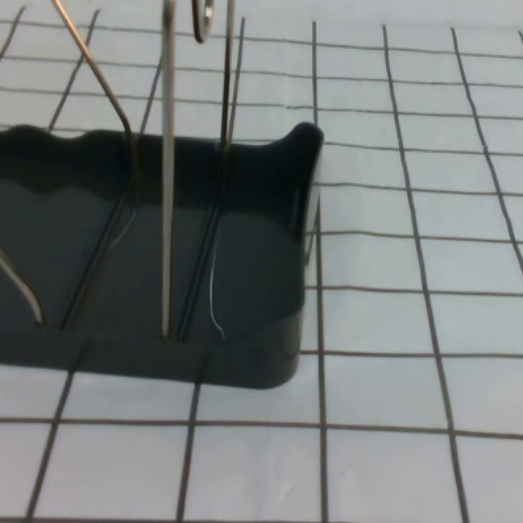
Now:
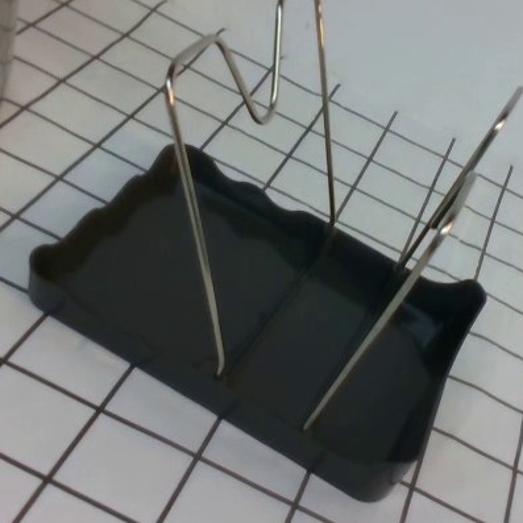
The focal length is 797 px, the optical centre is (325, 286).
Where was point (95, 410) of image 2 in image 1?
out of view
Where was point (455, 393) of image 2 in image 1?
[334, 246]
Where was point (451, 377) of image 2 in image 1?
[324, 233]
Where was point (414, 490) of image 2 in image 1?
[324, 355]
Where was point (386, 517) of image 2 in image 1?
[302, 392]
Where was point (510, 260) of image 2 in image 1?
[346, 105]
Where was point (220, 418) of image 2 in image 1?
[72, 371]
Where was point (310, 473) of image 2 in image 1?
[199, 385]
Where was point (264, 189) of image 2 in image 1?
[49, 136]
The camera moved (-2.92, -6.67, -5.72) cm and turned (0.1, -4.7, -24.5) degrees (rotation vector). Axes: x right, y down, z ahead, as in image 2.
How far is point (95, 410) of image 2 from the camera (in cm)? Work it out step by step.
Match in image 1: out of view, so can't triangulate
Depth ≈ 35.9 cm
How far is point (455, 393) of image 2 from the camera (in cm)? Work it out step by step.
Match in image 1: (334, 246)
Lens distortion: small
Corrected for the turn = (334, 246) rotated by (-0.1, 4.7, 24.5) degrees = (413, 268)
Parallax in y = 268 - 393 = -125 px
Pixels from centre = 268 - 286 = -18 px
Depth = (focal length * move down - pixels from centre * move ahead) / parallax = (797 * (-6.67) - (-18) * (-5.72)) / (-125) = (-5315.99 - 102.96) / (-125) = -5418.95 / (-125) = 43.4 cm
